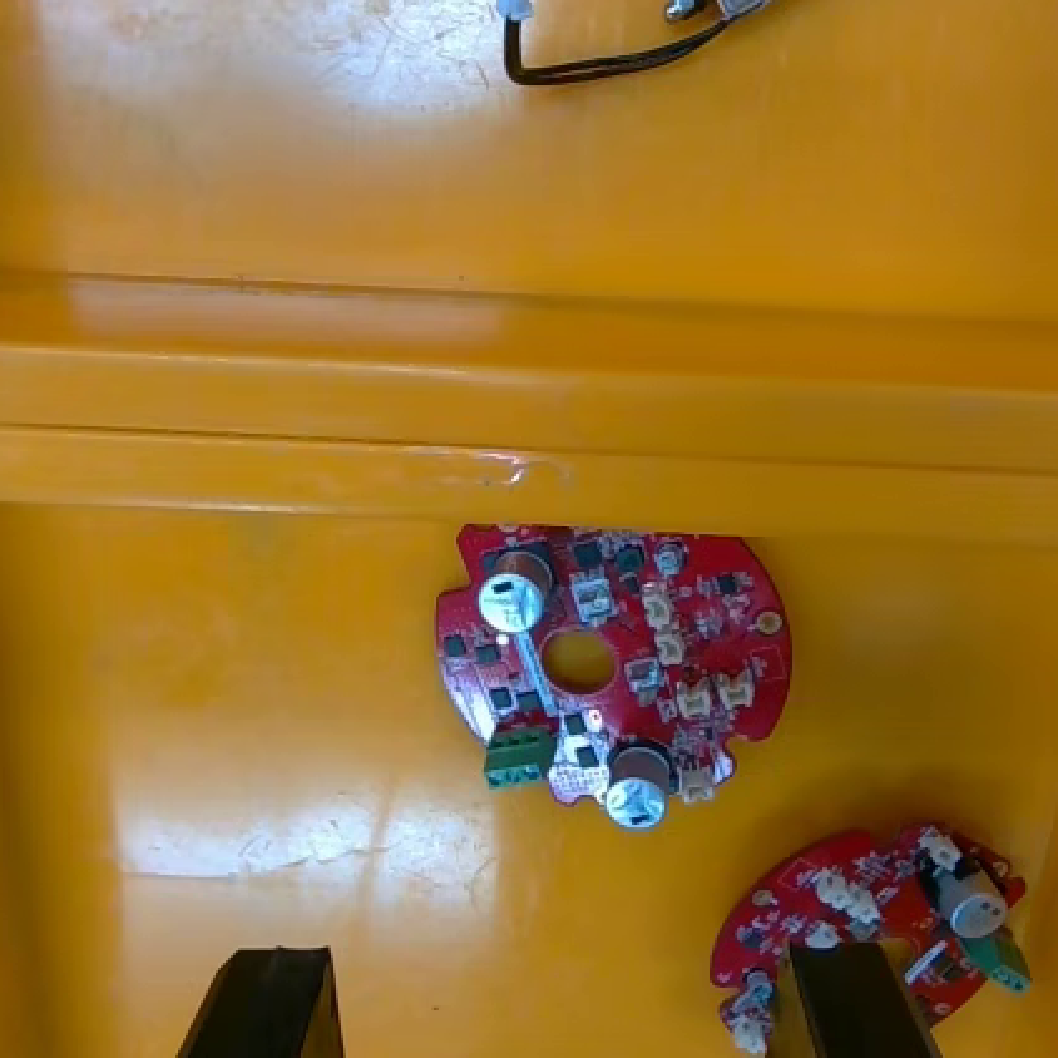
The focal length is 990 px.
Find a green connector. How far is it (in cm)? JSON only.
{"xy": [515, 755], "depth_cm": 25.7}
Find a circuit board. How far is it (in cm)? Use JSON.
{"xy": [690, 645], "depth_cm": 24.8}
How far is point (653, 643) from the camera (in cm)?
24.9
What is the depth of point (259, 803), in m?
0.28
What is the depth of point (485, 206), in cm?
22.8
